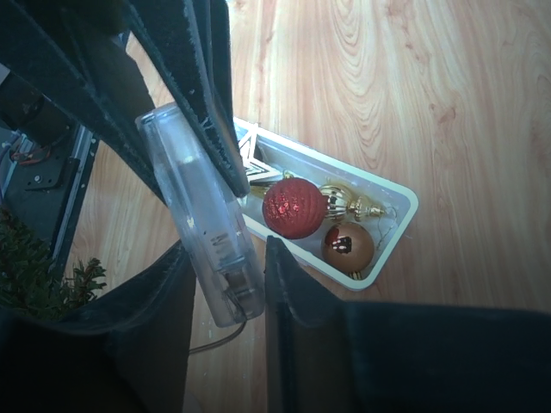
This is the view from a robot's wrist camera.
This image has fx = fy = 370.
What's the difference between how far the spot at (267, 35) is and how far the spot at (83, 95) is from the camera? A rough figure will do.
about 44 centimeters

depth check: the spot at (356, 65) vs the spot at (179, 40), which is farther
the spot at (356, 65)

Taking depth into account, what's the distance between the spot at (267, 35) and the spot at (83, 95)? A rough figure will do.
about 49 centimeters

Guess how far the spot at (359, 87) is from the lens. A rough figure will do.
about 46 centimeters

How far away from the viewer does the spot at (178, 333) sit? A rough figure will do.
about 9 centimeters

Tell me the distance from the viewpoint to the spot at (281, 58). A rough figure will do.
about 51 centimeters

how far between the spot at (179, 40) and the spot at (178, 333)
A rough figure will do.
about 8 centimeters

